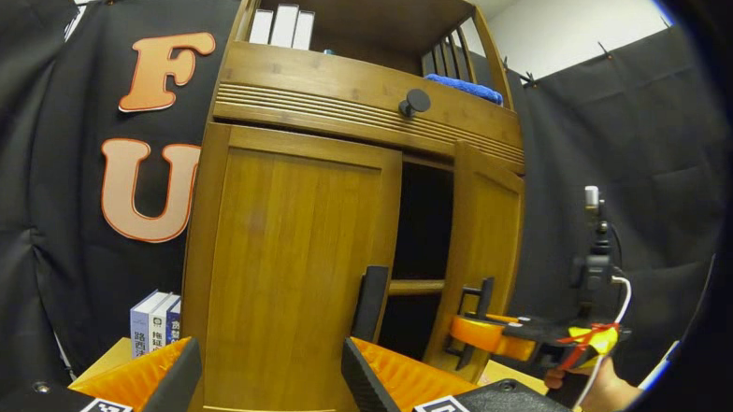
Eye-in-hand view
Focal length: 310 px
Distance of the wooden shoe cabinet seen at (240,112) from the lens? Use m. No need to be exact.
0.34 meters
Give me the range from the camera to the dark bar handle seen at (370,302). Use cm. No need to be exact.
37 centimeters
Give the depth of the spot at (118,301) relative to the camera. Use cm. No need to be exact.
59 centimeters
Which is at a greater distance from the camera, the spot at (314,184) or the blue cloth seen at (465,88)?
the blue cloth seen at (465,88)
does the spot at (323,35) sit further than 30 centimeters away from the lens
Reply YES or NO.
YES
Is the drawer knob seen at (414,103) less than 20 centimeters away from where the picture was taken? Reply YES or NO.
NO
